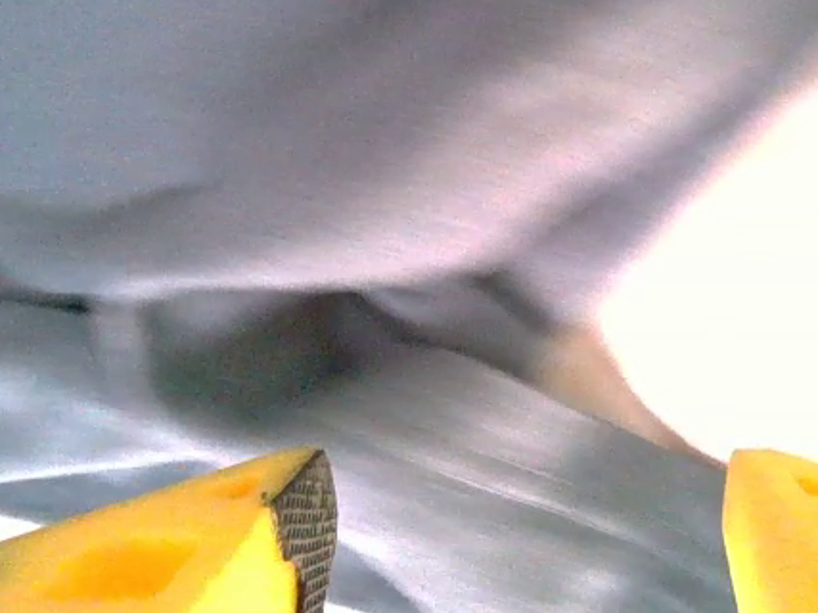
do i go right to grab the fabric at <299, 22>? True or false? False
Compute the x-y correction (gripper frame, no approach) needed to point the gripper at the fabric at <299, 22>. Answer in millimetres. Left 49 millimetres, up 36 millimetres.
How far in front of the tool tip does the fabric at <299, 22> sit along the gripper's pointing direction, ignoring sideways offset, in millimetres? Approximately 97 millimetres.
